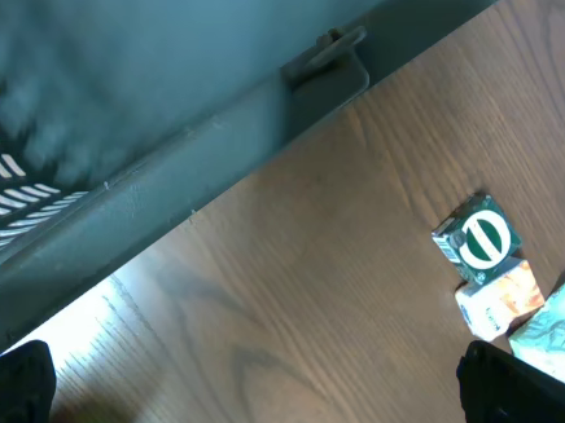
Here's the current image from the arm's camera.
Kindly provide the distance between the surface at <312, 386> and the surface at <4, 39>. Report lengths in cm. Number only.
39.5
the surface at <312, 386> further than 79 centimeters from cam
nope
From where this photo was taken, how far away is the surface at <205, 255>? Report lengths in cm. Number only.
37.1
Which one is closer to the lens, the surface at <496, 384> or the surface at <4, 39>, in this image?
surface at <496, 384>
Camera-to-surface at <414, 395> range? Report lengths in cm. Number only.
42.9
